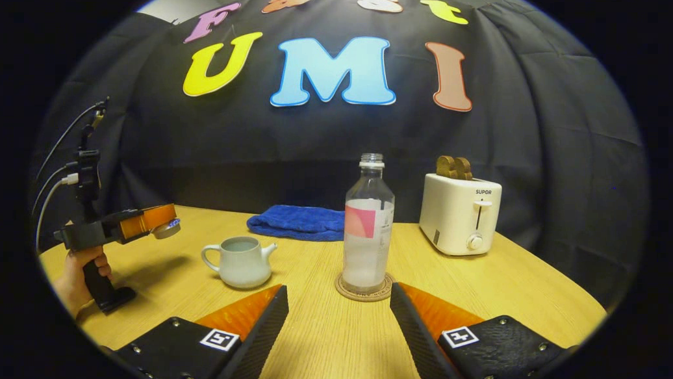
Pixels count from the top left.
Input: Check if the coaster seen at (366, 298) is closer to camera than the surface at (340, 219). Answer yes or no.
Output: yes
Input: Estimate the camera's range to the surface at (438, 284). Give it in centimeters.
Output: 25.1 cm
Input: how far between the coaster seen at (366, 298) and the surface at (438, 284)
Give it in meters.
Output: 0.118 m
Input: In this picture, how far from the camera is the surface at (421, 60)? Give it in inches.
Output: 20.2 in
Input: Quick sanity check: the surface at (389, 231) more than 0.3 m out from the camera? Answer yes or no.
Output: no
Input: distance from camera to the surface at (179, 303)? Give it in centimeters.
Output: 16.7 cm
